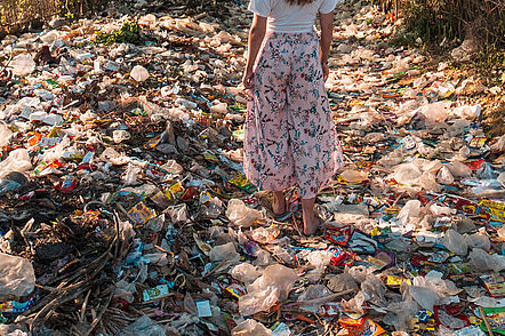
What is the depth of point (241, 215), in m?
3.716
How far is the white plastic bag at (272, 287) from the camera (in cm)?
296.9
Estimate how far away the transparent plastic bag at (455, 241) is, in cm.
347.9
